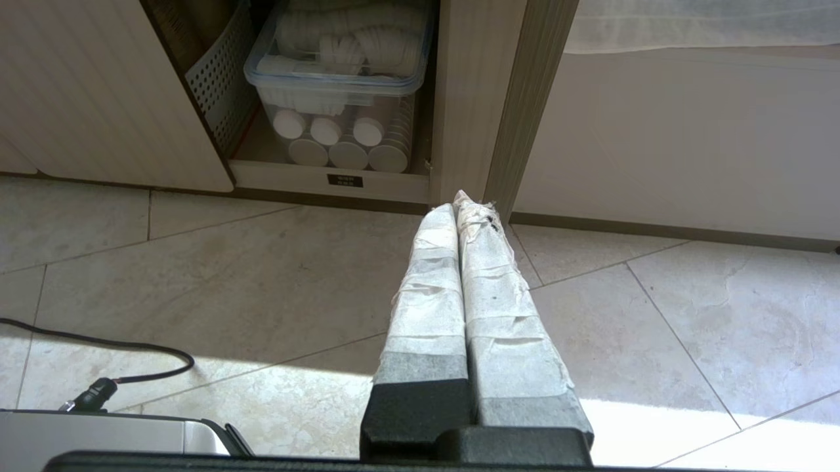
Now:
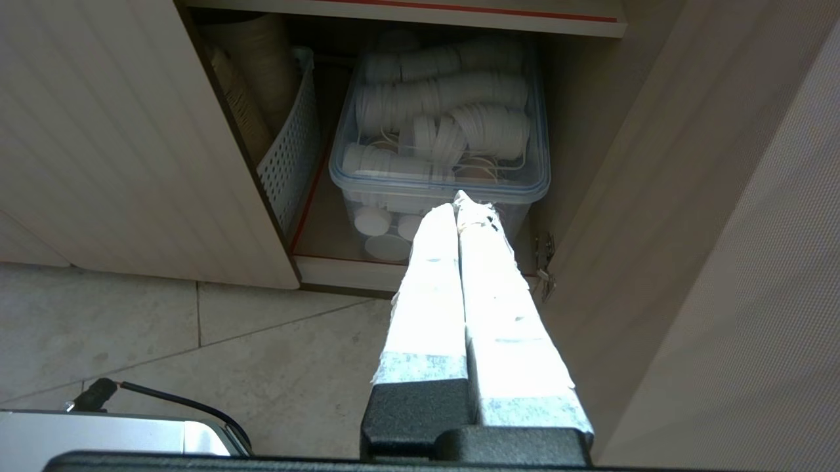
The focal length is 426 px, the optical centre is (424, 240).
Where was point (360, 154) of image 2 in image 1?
[271, 60]
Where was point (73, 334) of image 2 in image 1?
[39, 230]
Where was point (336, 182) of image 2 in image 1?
[250, 81]
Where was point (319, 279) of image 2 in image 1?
[251, 183]
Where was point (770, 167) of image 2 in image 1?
out of view
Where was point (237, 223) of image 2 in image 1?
[169, 117]
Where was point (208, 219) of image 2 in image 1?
[145, 113]
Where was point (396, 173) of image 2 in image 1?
[297, 73]
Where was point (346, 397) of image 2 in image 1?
[268, 277]
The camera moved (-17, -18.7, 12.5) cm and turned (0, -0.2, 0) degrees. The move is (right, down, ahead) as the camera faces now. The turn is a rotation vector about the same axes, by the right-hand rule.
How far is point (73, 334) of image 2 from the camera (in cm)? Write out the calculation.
Same point in image 1: (39, 230)
Lens distortion: small
Corrected for the turn = (39, 230) rotated by (0, 0.2, 0) degrees = (42, 230)
Shift in y = 230 - 334 = -104 px
Pixels from centre = 230 - 240 = -10 px
Depth = (focal length * move down - pixels from centre * move ahead) / shift = (426 * (-18.7) - (-10) * 12.5) / (-104) = (-7966.2 - (-125)) / (-104) = -7841.2 / (-104) = 75.4 cm
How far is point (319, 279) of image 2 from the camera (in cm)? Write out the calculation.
Same point in image 1: (251, 183)
Lens distortion: small
Corrected for the turn = (251, 183) rotated by (0, 0.2, 0) degrees = (253, 183)
Shift in y = 183 - 279 = -96 px
Pixels from centre = 183 - 240 = -57 px
Depth = (focal length * move down - pixels from centre * move ahead) / shift = (426 * (-18.7) - (-57) * 12.5) / (-96) = (-7966.2 - (-712.5)) / (-96) = -7253.7 / (-96) = 75.6 cm
